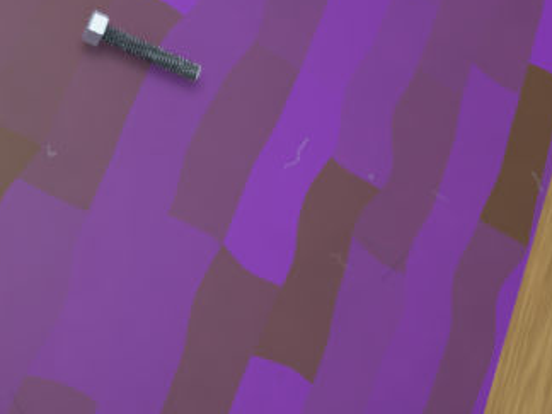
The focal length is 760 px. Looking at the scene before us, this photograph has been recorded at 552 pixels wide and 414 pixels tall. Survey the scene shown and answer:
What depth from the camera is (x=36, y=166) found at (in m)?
0.221

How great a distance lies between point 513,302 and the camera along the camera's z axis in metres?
0.291

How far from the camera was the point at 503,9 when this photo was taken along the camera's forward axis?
11.83 inches

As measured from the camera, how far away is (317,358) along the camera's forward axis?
0.256 m

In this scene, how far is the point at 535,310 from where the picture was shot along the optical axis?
11.66 inches

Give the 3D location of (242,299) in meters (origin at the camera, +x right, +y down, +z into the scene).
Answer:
(-0.011, 0.029, 0.246)

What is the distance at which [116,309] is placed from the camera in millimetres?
229

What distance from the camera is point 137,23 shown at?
0.237m

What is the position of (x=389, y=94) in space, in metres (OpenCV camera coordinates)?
(0.040, -0.041, 0.275)

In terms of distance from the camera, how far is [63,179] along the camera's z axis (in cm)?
22.4
